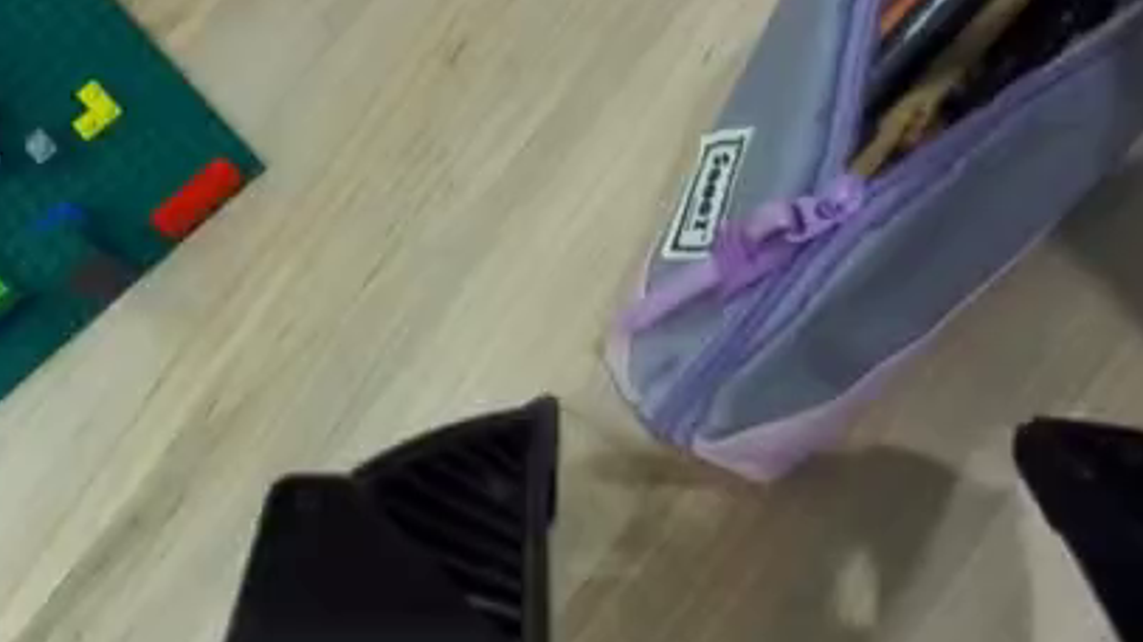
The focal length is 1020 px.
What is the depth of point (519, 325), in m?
0.344
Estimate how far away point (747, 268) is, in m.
0.266
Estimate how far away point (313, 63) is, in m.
0.365
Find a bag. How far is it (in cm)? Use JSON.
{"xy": [820, 263], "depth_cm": 25.3}
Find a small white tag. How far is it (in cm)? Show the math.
Position in the image: (724, 145)
Endpoints: (684, 256), (730, 129)
Size in pixels = √((730 − 684)² + (256 − 129)²) = 135 px
Actual size ≈ 3.9 cm
Depth = focal length × actual size ÷ size in pixels = 1020 × 3.9 ÷ 135 = 29.5 cm
